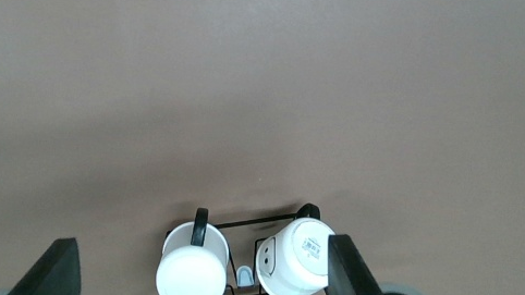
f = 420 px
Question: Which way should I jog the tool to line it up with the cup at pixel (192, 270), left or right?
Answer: left

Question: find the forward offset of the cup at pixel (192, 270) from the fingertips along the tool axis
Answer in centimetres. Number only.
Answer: 33.5

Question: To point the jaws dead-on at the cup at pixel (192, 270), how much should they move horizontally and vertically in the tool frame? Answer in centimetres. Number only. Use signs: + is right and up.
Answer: -3.6, -20.4

